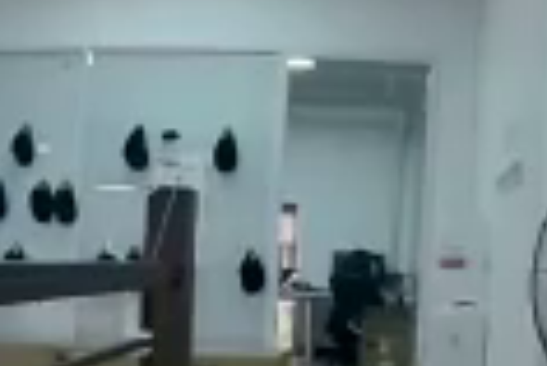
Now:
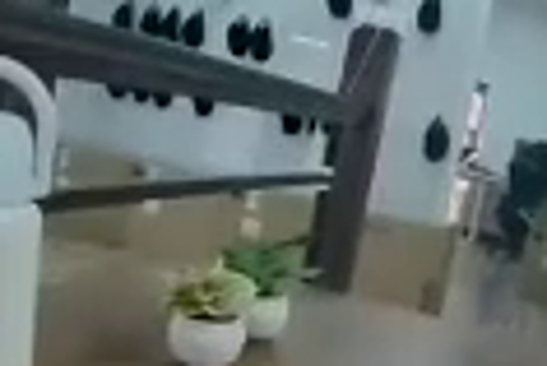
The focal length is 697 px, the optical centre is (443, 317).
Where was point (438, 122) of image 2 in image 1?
[250, 256]
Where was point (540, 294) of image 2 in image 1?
out of view
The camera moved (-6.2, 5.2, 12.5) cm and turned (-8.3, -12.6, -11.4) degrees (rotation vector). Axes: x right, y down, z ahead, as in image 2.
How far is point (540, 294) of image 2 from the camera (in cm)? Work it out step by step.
Match in image 1: out of view, so can't triangulate
Depth by eye: about 453.1 cm
